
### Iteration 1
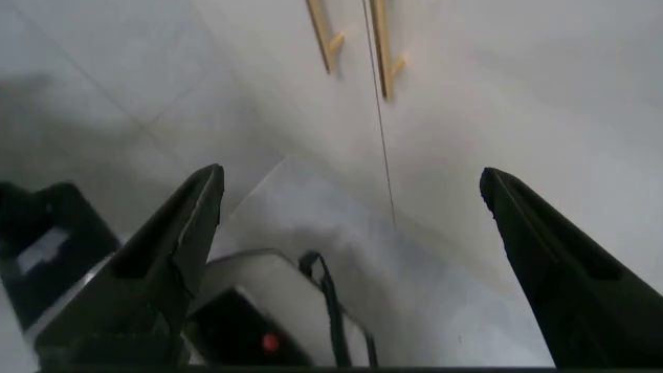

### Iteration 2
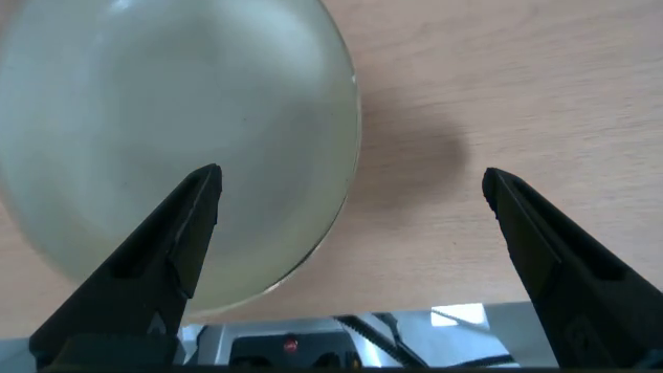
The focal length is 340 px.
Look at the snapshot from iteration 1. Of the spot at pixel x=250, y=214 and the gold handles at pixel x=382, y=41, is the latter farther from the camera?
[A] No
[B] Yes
[A]
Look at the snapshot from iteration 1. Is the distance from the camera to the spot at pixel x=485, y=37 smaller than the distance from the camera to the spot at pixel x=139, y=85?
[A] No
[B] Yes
[B]
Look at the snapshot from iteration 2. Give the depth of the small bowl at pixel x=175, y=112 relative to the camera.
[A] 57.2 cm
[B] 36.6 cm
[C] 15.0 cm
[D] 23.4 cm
[C]
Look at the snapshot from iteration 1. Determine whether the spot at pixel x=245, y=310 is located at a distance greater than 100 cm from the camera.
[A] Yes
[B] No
[B]
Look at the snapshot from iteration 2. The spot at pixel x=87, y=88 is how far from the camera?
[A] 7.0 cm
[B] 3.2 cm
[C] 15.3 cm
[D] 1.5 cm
[C]
